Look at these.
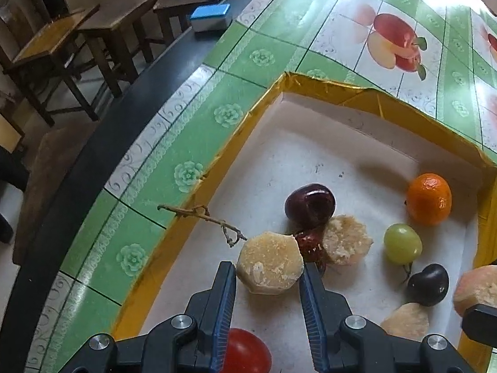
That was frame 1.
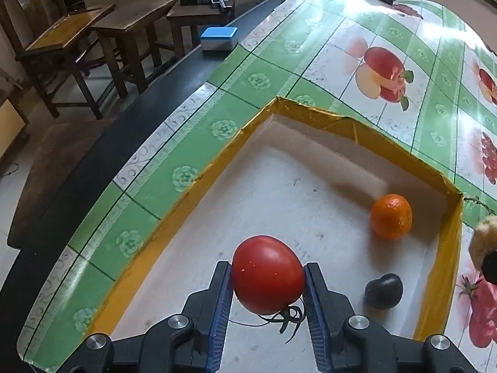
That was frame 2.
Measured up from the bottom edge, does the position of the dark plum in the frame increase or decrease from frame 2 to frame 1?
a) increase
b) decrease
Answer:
a) increase
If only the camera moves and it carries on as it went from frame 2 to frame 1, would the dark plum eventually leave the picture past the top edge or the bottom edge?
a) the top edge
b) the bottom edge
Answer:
a) the top edge
